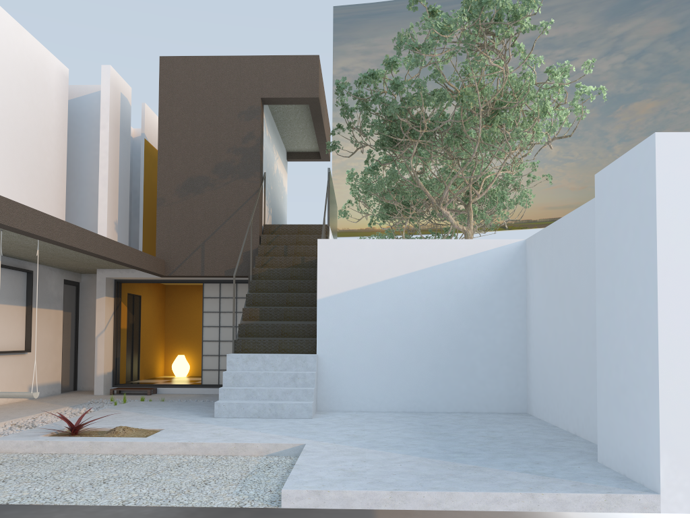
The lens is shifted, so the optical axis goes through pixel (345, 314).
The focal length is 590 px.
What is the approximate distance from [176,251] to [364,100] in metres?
4.03

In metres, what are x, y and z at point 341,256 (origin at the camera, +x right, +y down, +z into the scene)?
(-0.05, -0.77, 7.80)

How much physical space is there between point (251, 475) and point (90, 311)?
7.88m

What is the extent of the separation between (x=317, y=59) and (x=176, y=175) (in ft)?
10.1

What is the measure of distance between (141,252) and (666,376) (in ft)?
24.4

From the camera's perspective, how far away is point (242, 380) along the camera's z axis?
741cm

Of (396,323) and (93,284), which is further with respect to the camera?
(93,284)

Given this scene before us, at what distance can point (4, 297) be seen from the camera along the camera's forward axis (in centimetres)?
876

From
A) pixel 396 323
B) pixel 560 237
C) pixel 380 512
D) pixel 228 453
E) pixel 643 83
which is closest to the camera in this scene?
pixel 228 453

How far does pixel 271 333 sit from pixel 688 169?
5.61 meters

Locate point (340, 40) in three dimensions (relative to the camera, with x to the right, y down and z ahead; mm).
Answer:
(-167, -10467, 22651)

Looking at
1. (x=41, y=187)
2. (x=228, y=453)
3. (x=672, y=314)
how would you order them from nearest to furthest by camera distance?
(x=672, y=314) → (x=228, y=453) → (x=41, y=187)

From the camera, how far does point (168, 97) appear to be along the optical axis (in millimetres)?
10141

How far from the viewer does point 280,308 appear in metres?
8.49

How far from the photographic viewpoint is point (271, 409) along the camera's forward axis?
6.99 m

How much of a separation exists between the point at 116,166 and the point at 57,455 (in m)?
6.96

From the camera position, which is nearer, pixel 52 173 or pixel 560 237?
pixel 560 237

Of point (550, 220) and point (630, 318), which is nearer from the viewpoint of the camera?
point (630, 318)

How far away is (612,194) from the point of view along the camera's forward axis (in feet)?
14.3

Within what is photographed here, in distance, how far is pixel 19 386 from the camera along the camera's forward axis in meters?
9.19

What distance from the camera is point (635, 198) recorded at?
400 centimetres

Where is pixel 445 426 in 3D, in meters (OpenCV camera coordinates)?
(1.08, 1.20, 6.41)

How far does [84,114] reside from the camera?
1133cm
